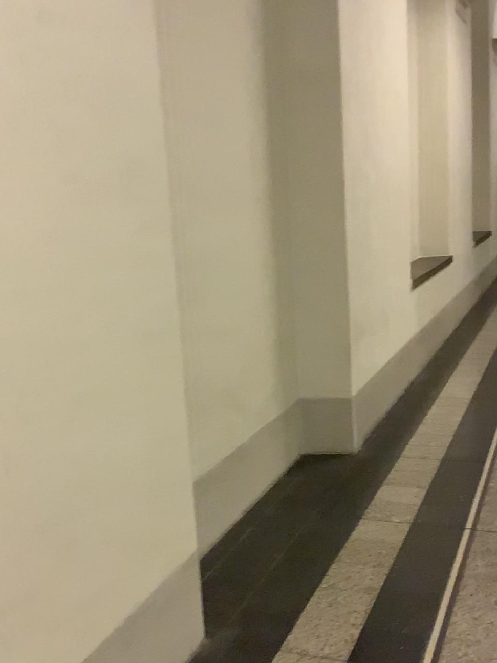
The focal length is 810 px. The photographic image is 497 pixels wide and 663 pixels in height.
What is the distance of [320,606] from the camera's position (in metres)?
2.59

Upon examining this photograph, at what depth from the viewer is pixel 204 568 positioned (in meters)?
2.89

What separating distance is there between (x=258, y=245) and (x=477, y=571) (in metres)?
1.65

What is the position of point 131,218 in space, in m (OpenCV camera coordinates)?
(-0.29, -0.28, 2.04)

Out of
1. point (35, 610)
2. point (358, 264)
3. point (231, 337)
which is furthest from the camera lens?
point (358, 264)

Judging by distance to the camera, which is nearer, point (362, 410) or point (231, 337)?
point (231, 337)

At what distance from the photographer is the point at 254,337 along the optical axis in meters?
3.57

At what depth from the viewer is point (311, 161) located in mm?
3973

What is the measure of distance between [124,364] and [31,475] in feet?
1.44

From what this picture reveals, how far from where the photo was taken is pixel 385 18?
467 cm

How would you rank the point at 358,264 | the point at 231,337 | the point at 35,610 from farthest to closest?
the point at 358,264 > the point at 231,337 > the point at 35,610

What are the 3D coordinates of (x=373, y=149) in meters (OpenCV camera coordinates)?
(0.67, -0.98, 4.41)

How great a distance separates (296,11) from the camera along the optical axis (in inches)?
150

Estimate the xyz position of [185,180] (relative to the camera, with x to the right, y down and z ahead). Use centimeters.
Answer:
(-23, -54, 293)

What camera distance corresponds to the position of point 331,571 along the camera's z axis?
2826 millimetres

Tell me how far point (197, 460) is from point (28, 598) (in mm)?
1364

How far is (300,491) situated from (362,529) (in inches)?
19.9

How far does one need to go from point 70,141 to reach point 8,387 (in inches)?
22.3

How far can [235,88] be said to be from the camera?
11.0ft

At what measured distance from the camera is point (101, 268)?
1904 mm

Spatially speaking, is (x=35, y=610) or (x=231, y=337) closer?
(x=35, y=610)

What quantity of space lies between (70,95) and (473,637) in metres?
1.83
